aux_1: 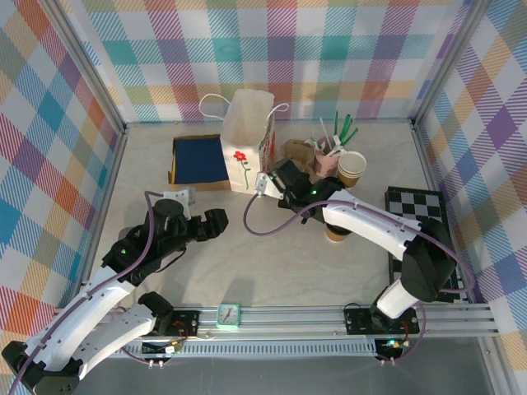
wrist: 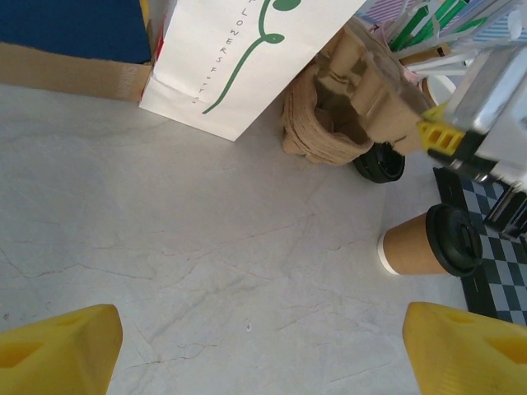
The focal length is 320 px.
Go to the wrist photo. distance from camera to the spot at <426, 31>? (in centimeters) Looks like 37.2 cm.
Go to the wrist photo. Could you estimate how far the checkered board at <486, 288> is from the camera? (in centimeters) 49.4 cm or so.
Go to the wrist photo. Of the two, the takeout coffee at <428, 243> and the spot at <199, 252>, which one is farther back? The takeout coffee at <428, 243> is deeper.
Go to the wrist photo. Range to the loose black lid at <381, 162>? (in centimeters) 46.1 cm.
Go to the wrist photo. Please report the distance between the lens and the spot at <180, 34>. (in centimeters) 24.9 cm.
